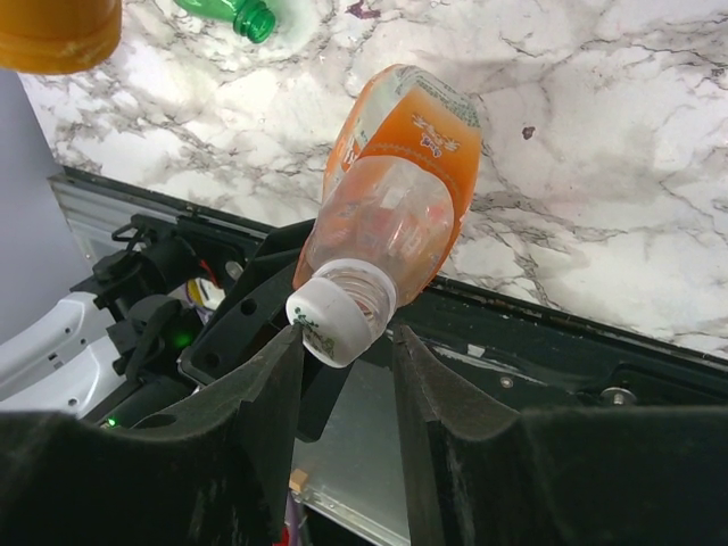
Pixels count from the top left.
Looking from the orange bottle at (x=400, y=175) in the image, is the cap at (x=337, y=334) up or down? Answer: down
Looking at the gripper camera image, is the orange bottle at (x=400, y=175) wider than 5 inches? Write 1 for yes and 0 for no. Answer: 0
